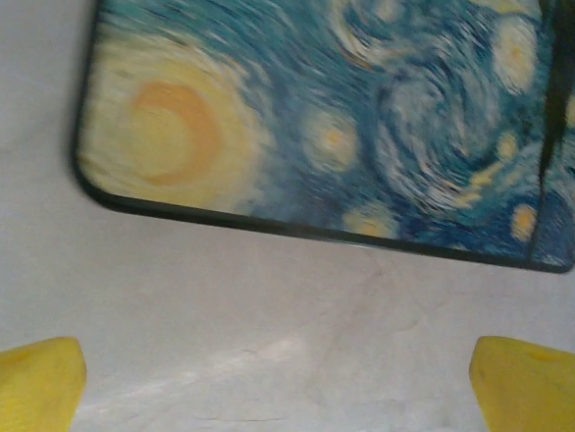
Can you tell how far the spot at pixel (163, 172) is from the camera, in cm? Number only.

9.8

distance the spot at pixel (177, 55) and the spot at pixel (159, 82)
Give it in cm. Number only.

0.9

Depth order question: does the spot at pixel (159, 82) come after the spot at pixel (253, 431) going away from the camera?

no

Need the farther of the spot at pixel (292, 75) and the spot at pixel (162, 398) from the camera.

spot at pixel (162, 398)

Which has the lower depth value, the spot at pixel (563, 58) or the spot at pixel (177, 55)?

spot at pixel (177, 55)

